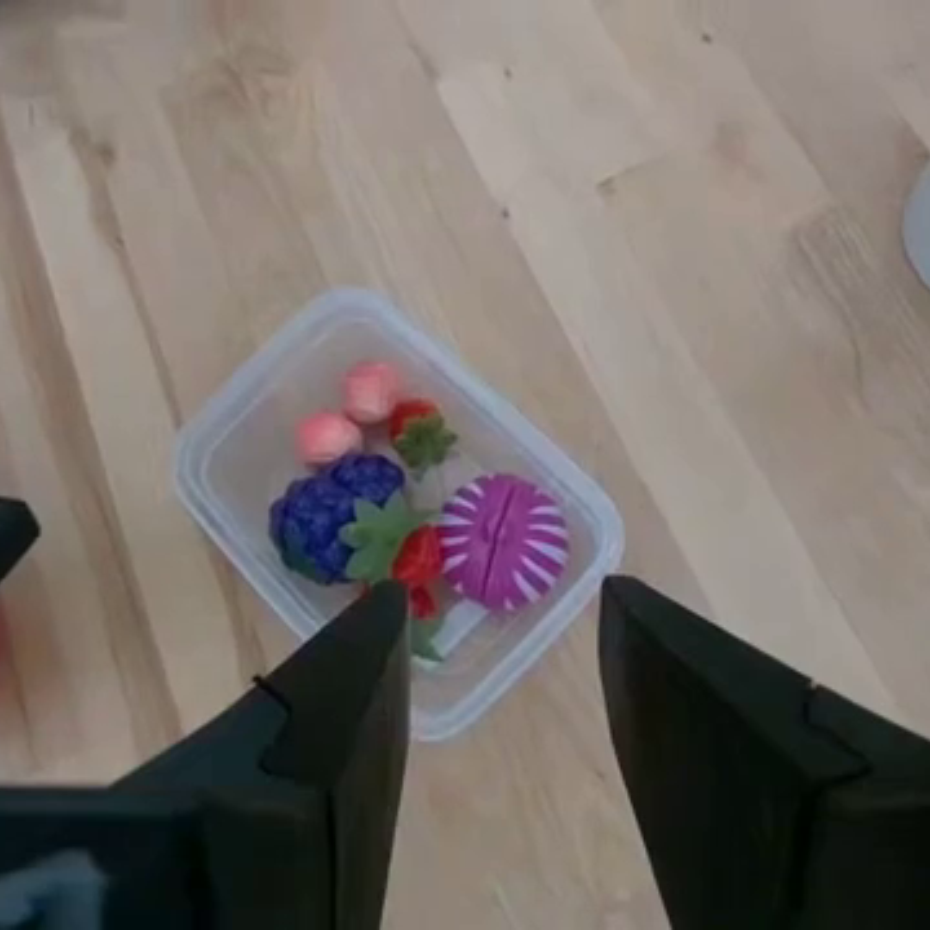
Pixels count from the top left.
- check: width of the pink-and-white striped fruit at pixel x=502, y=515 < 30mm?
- No.
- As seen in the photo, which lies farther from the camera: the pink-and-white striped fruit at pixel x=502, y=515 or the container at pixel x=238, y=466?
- The container.
